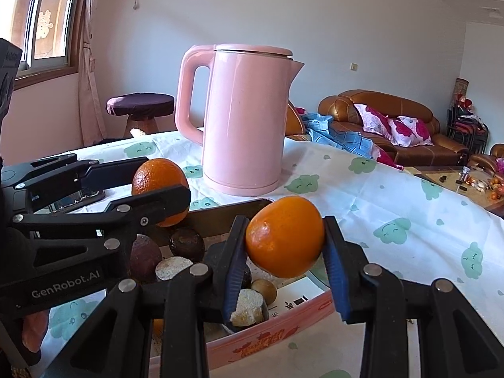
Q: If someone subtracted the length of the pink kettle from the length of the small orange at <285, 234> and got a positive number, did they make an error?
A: yes
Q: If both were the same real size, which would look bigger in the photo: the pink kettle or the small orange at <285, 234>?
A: the small orange
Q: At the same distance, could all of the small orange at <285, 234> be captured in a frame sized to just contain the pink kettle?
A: yes
